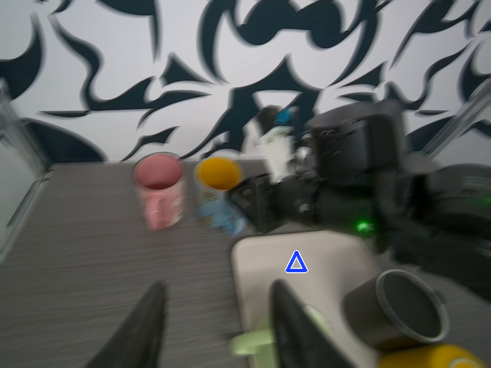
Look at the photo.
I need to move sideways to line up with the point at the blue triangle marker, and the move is 158mm to the right.
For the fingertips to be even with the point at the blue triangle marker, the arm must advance 224mm.
